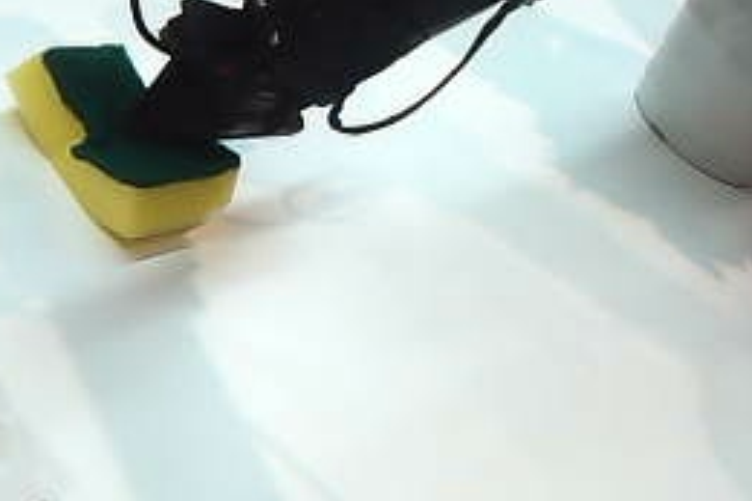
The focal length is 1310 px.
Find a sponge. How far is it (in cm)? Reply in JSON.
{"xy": [146, 189], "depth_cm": 57.1}
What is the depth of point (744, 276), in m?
0.876
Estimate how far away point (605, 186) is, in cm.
86.2
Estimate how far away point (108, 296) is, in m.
0.562
